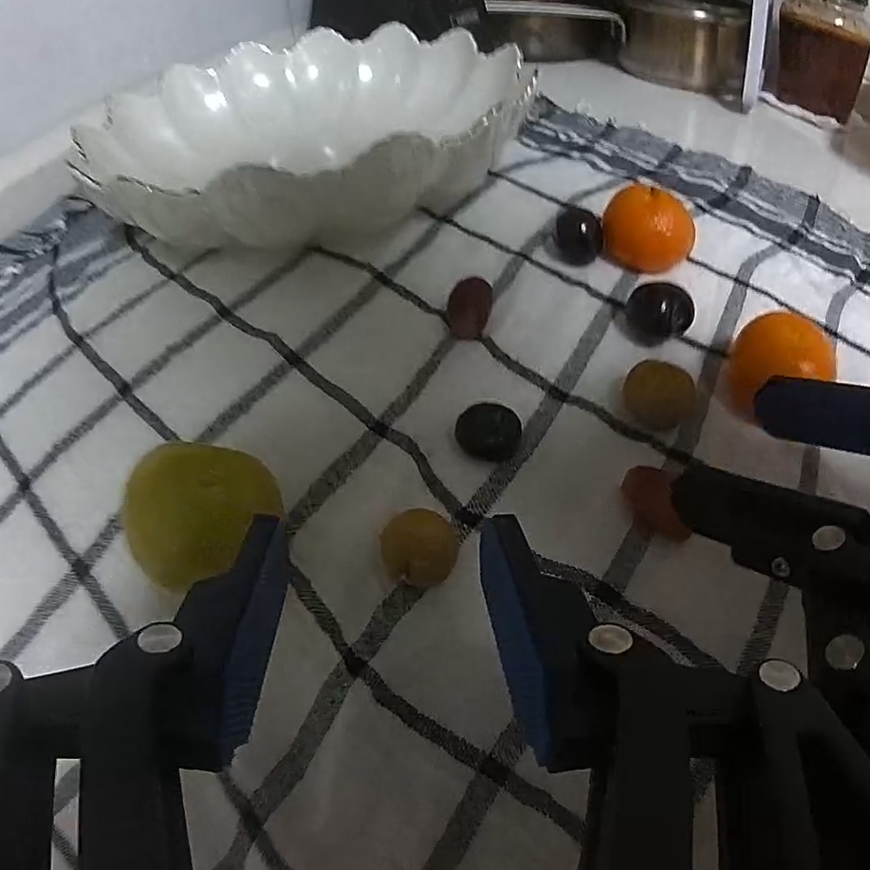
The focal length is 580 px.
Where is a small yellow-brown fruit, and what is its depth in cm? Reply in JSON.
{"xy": [417, 546], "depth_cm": 15.8}
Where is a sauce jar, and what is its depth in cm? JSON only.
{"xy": [821, 53], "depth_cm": 36.6}
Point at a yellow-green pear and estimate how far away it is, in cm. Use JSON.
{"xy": [199, 513], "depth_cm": 14.4}
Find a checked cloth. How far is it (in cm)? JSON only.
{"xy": [9, 456], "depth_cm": 21.7}
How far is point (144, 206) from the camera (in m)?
0.24
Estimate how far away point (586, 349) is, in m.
0.23
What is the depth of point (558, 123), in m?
0.39
